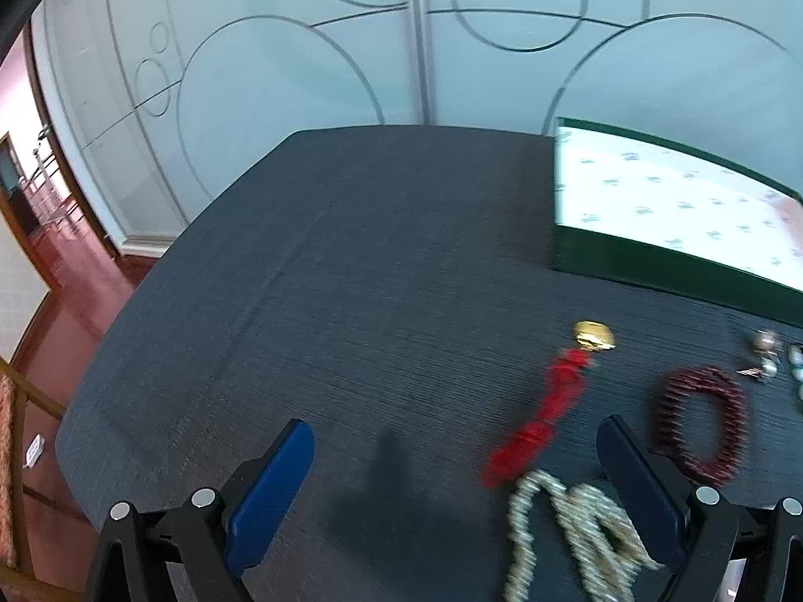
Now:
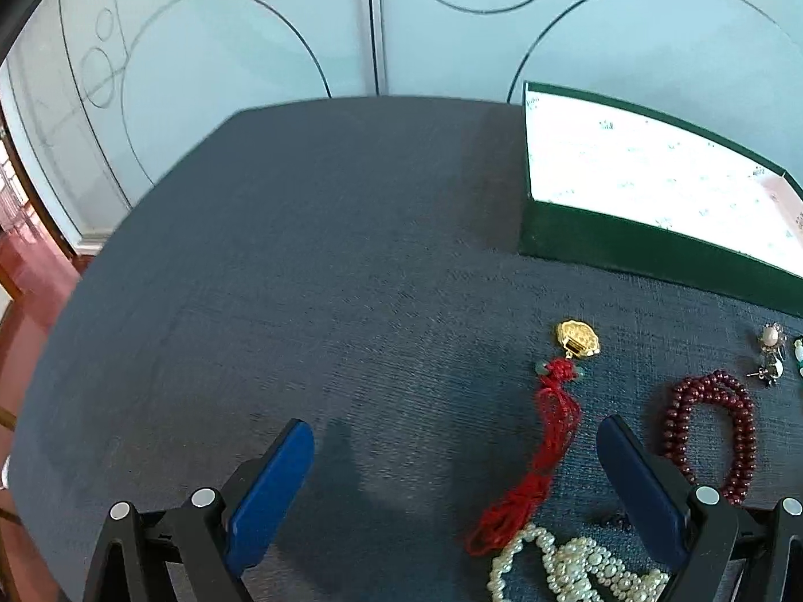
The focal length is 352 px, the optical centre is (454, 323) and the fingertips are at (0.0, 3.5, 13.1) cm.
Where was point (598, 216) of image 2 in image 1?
[617, 240]
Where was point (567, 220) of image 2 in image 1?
[590, 242]
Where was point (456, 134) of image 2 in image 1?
[495, 163]
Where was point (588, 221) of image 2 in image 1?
[608, 244]
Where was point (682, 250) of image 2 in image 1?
[690, 268]
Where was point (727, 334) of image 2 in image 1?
[725, 338]
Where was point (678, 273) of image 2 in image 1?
[684, 287]
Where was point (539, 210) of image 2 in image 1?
[566, 234]
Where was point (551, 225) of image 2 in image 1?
[576, 247]
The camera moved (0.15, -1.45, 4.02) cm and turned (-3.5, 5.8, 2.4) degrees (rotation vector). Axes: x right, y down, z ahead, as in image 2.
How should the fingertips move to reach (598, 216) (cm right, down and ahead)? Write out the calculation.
Match in image 1: (617, 240)
Lens distortion: too large to triangulate
Estimated depth ≈ 14.6 cm
Right of the camera ≈ 6.5 cm
Down from the camera ≈ -4.9 cm
From the fingertips = (right, down, depth) − fingertips = (6.5, -4.9, 14.6) − (0.0, 3.5, 13.1) = (6.5, -8.4, 1.5) cm
Between the fingers? no
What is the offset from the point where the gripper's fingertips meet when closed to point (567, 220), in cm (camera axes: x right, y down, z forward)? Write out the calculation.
Match in image 1: (590, 242)
Lens distortion: too large to triangulate
Estimated depth ≈ 15.1 cm
Right of the camera ≈ 5.2 cm
Down from the camera ≈ -4.8 cm
From the fingertips = (right, down, depth) − fingertips = (5.2, -4.8, 15.1) − (0.0, 3.5, 13.1) = (5.2, -8.3, 2.0) cm
Between the fingers? no
